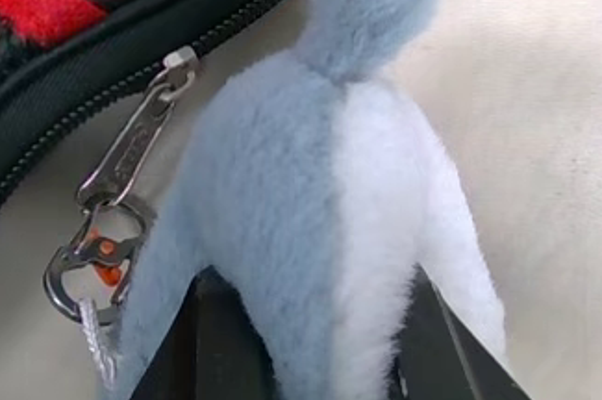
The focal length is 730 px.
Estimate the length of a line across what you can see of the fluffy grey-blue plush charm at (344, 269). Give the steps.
Physical size ~ 4.8 cm
Edge pixels: (161, 201), (504, 330)
Size in pixels = sqrt((504 - 161)**2 + (330 - 201)**2) = 366 px
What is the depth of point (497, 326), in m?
0.10
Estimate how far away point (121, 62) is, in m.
0.11
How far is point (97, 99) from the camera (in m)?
0.11
